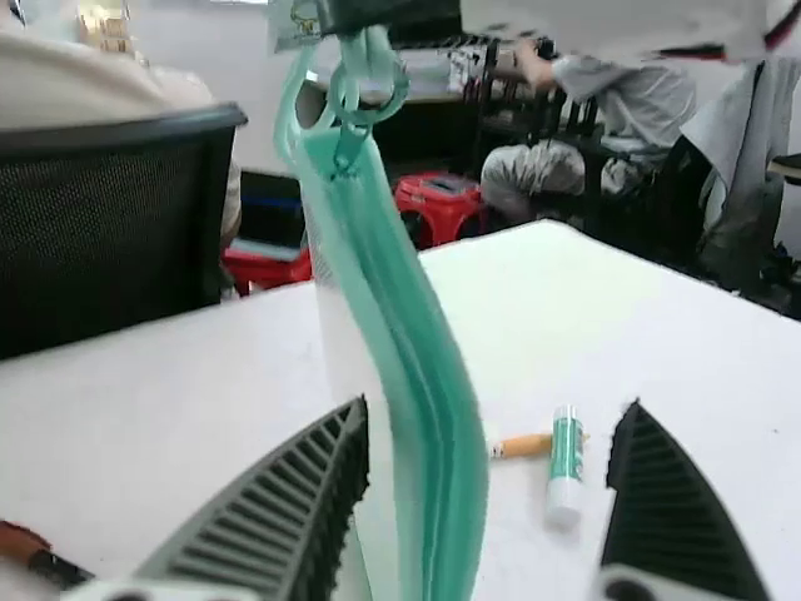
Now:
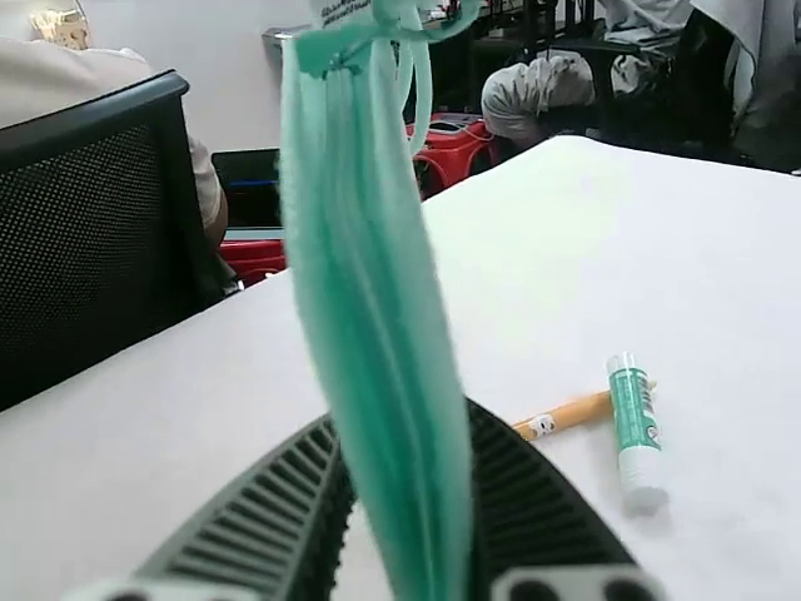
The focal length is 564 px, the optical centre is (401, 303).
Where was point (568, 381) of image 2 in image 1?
[519, 422]
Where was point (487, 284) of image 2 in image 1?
[465, 333]
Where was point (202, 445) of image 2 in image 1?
[200, 421]
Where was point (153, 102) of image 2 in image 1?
[208, 124]
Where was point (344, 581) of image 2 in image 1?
hidden
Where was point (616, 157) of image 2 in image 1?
[591, 249]
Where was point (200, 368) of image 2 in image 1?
[205, 358]
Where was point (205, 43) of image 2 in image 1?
[236, 70]
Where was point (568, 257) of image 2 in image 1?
[536, 324]
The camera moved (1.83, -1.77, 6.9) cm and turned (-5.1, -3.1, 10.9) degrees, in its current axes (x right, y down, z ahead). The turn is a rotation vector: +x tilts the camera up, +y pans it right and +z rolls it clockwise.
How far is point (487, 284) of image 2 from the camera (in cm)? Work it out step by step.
In image 1: (465, 333)
Lens distortion: small
Corrected for the turn = (465, 333) rotated by (5.1, 3.1, -10.9) degrees = (496, 267)
Parallax in y = 267 - 284 = -17 px
Pixels from centre = 267 - 303 = -36 px
Depth = (focal length * move down - pixels from centre * move ahead) / parallax = (564 * (-1.77) - (-36) * 6.9) / (-17) = (-998.28 - (-248.4)) / (-17) = -749.88 / (-17) = 44.1 cm
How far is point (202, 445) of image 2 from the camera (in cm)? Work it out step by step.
In image 1: (200, 421)
Lens distortion: small
Corrected for the turn = (200, 421) rotated by (5.1, 3.1, -10.9) degrees = (257, 400)
Parallax in x = 257 - 202 = 55 px
Pixels from centre = 257 - 401 = -144 px
Depth = (focal length * move right - pixels from centre * move ahead) / parallax = (564 * 1.83 - (-144) * 6.9) / 55 = (1032.12 - (-993.6)) / 55 = 2025.72 / 55 = 36.8 cm
